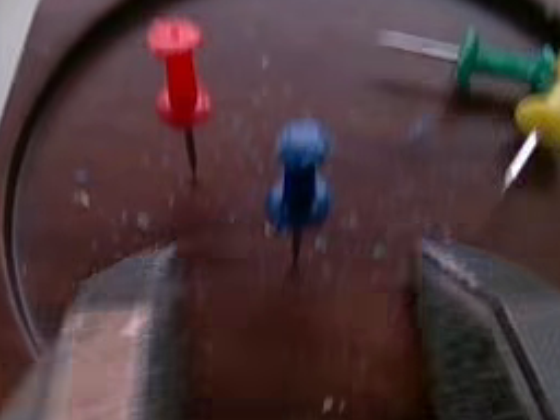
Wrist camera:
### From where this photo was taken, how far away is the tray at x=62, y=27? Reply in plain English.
The camera is separated from the tray at x=62, y=27 by 123 millimeters.

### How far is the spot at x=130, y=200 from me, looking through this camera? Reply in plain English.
The range from the camera to the spot at x=130, y=200 is 114 millimeters.

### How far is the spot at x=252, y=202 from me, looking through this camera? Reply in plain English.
The camera sees the spot at x=252, y=202 at a depth of 114 millimeters.

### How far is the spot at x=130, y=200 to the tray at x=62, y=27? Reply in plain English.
The actual distance between the spot at x=130, y=200 and the tray at x=62, y=27 is close to 29 millimeters.

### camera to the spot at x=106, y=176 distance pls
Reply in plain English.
The distance between the lens and the spot at x=106, y=176 is 115 millimeters.

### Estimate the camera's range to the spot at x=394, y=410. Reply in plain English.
The distance between the lens and the spot at x=394, y=410 is 101 millimeters.

